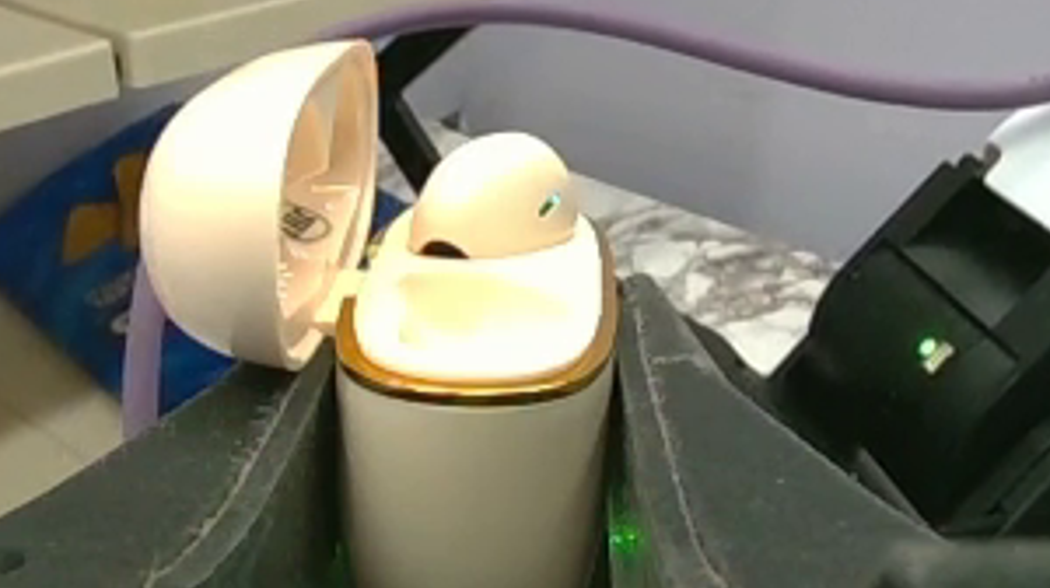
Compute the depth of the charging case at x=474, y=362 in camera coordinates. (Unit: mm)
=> Close to 104 mm.
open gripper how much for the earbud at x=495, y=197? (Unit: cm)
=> Probably around 1.4 cm.
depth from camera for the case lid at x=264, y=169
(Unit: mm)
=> Roughly 106 mm from the viewpoint.
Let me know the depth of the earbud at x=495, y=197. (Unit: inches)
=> Estimated at 5.0 in.
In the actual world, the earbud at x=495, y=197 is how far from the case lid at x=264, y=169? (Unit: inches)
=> Around 1.1 in.
